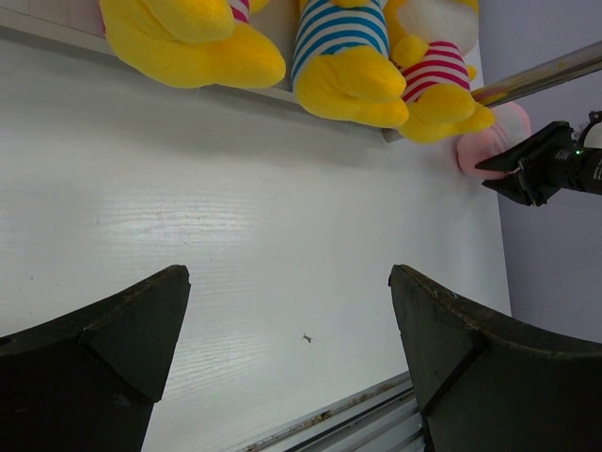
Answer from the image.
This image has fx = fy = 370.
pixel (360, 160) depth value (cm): 45.0
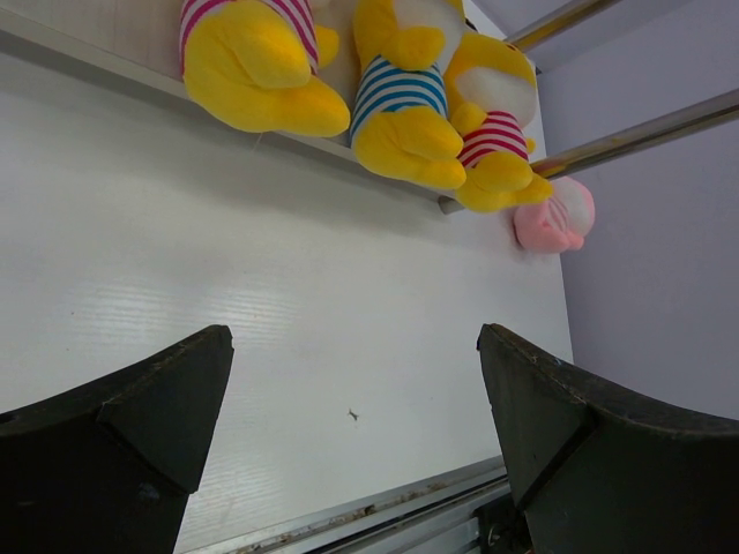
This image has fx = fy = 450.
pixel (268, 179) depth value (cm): 37.6
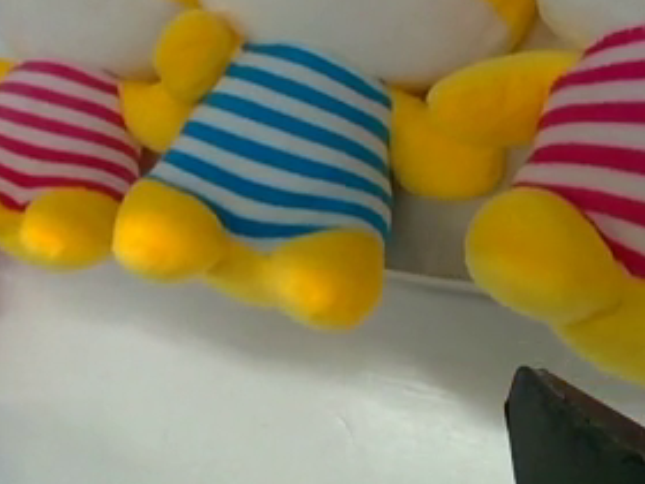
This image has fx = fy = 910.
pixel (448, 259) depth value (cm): 32.2
